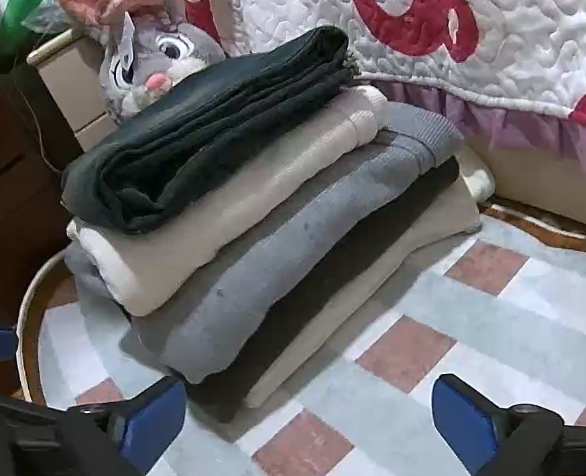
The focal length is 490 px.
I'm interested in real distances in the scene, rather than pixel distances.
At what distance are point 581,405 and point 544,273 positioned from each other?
0.515 feet

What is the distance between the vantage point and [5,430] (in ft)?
0.253

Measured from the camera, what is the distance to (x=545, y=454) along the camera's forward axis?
0.070 meters

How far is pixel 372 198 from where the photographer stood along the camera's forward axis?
43.5 centimetres

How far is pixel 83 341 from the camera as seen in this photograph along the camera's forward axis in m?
0.598

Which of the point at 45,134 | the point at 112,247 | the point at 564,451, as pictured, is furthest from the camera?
the point at 45,134

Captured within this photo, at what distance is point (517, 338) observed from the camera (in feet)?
1.340

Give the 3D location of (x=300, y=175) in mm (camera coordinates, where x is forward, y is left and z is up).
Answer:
(400, -6, 51)

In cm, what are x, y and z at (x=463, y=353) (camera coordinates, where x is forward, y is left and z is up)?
(42.1, -15.3, -10.3)

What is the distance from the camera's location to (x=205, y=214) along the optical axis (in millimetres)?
374

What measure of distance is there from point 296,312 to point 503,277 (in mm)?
216

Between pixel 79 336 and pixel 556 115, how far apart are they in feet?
1.989

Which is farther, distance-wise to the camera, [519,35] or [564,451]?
[519,35]

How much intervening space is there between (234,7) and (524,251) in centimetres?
60.7

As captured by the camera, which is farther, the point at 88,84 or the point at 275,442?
the point at 88,84

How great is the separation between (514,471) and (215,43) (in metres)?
0.792

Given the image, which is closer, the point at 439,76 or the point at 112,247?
the point at 112,247

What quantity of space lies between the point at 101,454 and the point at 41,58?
2.697ft

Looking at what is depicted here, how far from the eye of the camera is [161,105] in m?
0.500

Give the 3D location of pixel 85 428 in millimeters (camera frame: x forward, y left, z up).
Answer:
(81, 38, -34)

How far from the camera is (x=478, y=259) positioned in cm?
50.5

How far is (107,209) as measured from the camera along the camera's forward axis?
327 millimetres

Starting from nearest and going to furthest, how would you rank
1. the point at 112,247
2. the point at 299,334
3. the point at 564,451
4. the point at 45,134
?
the point at 564,451 < the point at 112,247 < the point at 299,334 < the point at 45,134
